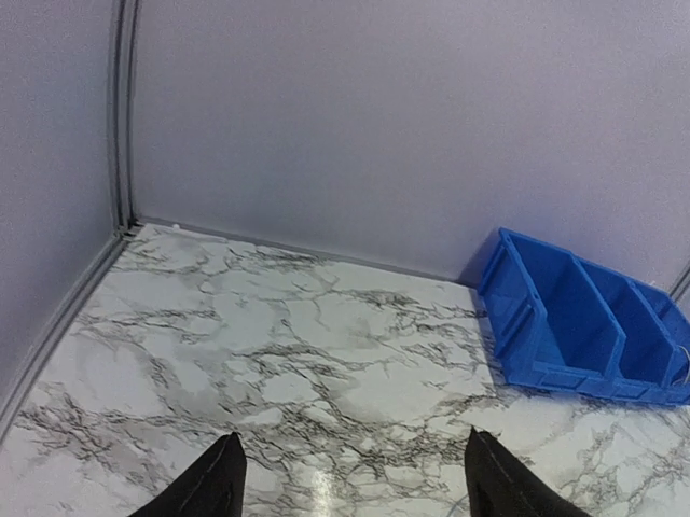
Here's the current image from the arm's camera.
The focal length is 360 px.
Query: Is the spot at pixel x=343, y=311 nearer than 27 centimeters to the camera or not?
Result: No
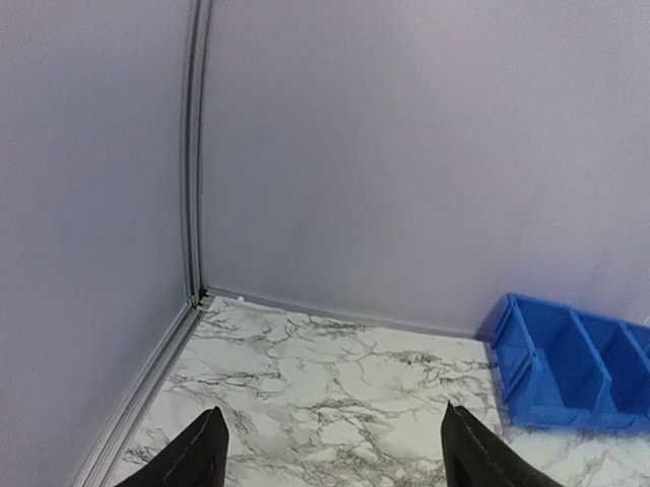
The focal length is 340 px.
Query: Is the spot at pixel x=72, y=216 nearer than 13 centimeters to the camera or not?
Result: No
